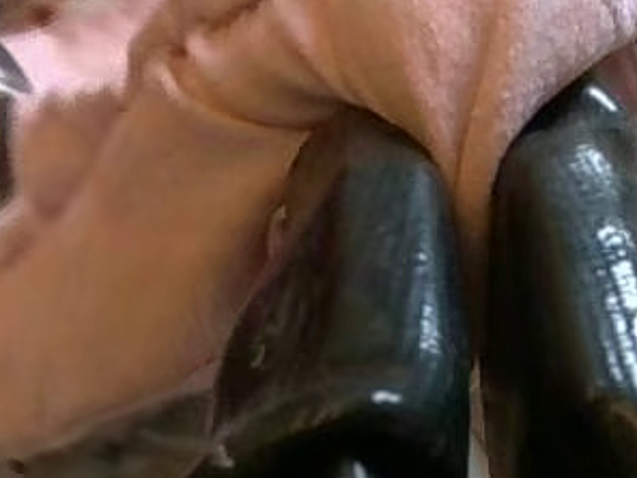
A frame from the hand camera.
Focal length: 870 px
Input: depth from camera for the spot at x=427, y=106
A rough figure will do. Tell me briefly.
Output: 3 inches.
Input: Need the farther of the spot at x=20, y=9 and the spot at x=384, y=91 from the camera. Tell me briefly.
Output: The spot at x=20, y=9 is the farther one.
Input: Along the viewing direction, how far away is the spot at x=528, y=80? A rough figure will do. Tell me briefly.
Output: Looks like 3 inches.
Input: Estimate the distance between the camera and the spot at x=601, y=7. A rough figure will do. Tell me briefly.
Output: The camera is 3 inches from the spot at x=601, y=7.
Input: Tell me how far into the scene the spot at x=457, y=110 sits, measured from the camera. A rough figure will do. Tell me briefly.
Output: About 3 inches.
